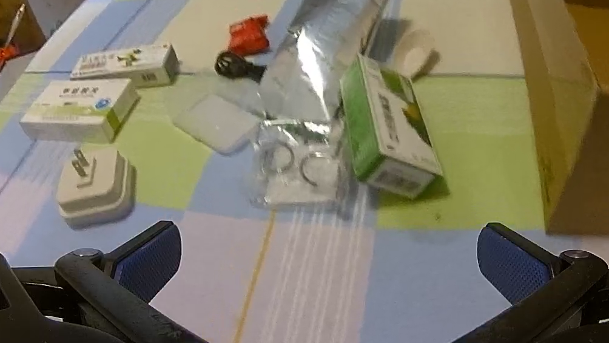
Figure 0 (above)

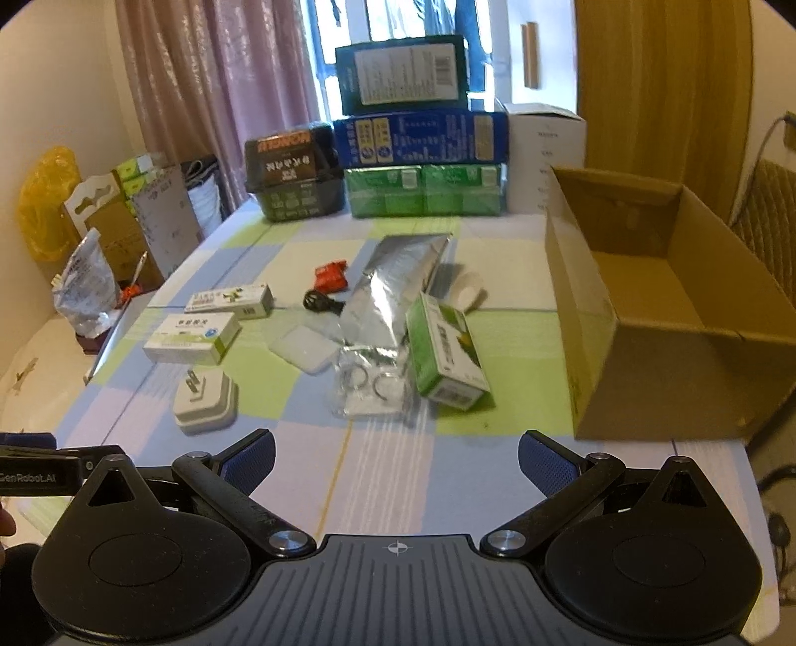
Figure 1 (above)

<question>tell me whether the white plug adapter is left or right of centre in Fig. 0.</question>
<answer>left</answer>
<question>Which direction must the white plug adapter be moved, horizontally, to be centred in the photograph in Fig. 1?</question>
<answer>right</answer>
